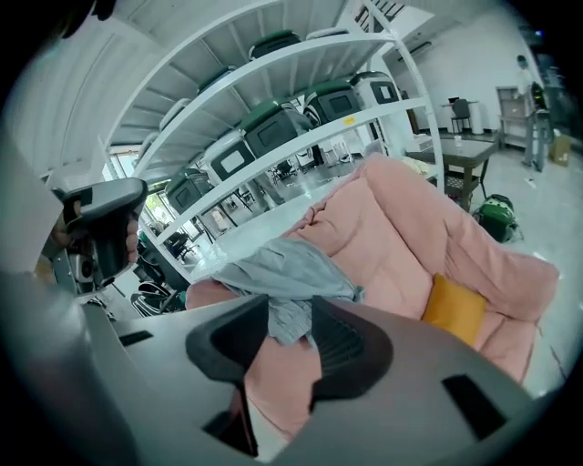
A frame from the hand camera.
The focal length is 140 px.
| farther target (pixel <292, 172>, pixel <382, 184>) | pixel <292, 172> |
| pixel <170, 174> behind pixel <310, 135> (depth) | 42 centimeters |
| pixel <332, 135> farther than pixel <401, 193> by | 25 centimeters |
